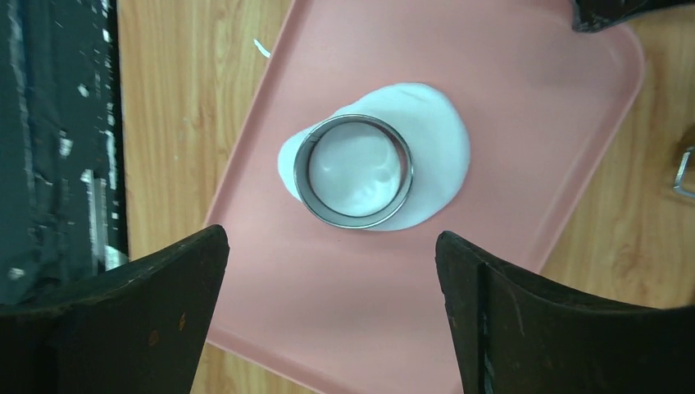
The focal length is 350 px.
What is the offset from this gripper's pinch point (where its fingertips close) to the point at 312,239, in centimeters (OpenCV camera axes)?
(-1.7, 1.4, 10.5)

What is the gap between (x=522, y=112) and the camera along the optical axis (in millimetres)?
233

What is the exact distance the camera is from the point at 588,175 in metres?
0.234

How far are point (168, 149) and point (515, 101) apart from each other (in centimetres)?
24.4

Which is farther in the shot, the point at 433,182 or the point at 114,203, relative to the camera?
the point at 114,203

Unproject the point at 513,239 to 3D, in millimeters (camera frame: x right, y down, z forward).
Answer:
(118, 31, 244)

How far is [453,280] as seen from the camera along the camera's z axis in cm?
12.3

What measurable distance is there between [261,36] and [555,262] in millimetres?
257

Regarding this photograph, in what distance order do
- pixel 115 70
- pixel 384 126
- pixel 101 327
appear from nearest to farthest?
pixel 101 327, pixel 384 126, pixel 115 70

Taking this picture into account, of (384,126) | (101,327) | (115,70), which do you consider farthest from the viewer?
(115,70)

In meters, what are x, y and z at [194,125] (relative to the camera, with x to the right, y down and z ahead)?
(-0.106, -0.050, 0.250)

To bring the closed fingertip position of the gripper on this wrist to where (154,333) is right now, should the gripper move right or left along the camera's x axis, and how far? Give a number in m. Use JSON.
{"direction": "left", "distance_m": 0.045}

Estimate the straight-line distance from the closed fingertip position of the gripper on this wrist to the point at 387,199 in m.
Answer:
0.100

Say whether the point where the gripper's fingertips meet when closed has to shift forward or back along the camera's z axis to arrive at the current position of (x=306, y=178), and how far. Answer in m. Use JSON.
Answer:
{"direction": "forward", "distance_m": 0.093}

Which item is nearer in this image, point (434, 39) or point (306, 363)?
point (434, 39)

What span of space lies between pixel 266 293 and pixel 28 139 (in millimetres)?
209

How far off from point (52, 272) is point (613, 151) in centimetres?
41.6

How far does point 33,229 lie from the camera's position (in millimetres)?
265

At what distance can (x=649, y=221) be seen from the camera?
0.779 ft

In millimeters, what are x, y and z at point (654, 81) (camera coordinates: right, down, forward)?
(202, -74, 227)

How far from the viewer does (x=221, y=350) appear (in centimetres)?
27.0

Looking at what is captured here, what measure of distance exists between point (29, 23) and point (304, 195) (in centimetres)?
23.2

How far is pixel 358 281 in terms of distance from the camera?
25.6 cm

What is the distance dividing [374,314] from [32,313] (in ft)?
0.726

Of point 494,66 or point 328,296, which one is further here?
point 328,296

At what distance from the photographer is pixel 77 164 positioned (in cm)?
25.9

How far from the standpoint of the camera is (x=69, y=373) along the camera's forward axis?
2.58 inches
